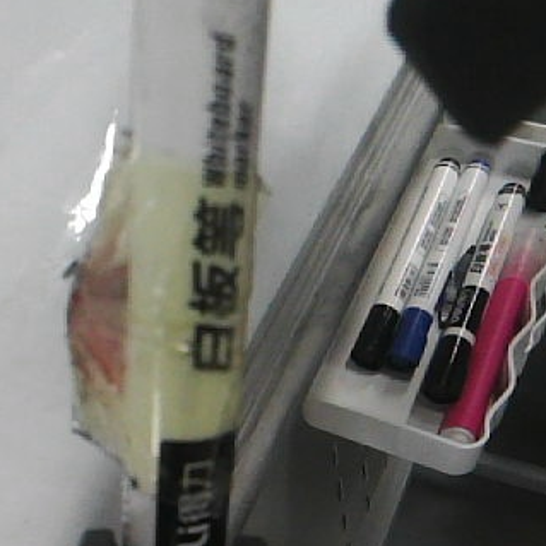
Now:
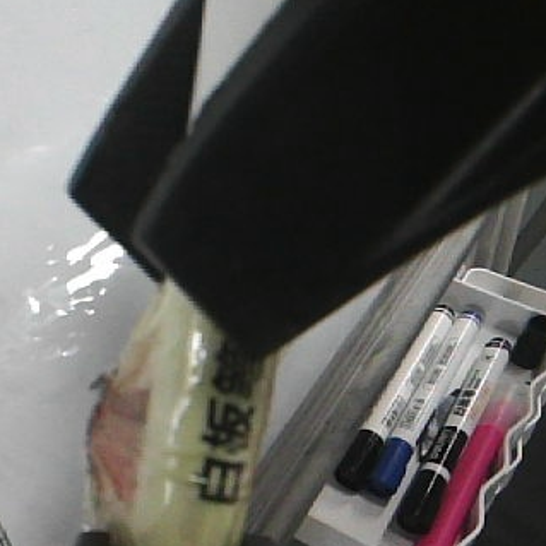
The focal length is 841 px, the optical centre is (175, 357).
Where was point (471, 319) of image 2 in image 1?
[479, 168]
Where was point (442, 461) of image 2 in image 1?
[464, 323]
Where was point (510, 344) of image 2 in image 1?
[525, 188]
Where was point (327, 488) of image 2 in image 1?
[346, 372]
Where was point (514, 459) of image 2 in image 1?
[543, 310]
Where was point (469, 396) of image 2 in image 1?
[486, 250]
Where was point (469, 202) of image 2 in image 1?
moved
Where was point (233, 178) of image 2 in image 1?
moved
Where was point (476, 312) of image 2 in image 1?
[484, 159]
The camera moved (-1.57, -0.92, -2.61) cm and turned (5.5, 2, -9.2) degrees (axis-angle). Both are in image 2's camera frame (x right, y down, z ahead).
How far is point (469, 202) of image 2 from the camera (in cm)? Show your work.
Match in image 1: it moved, so can't triangulate
Depth by eye ≈ 8.5 cm
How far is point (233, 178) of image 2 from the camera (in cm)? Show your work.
Match in image 1: it moved, so can't triangulate
Depth by eye ≈ 8.6 cm
